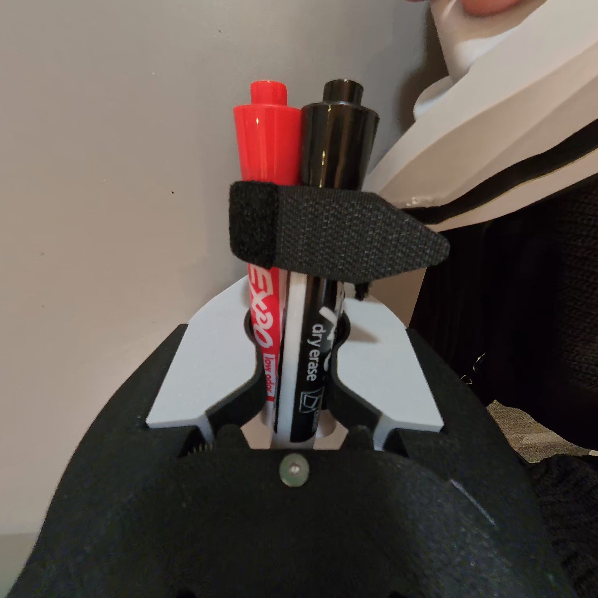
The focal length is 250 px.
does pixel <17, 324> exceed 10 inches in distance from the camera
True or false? False.
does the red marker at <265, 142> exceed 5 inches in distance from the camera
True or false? False.
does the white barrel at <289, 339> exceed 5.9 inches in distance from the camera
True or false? False.
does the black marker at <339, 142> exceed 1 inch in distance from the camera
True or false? True.
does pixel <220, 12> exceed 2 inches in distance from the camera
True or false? True.
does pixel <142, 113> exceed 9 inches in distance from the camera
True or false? False.
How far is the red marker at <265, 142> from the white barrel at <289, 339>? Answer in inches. Around 2 inches.
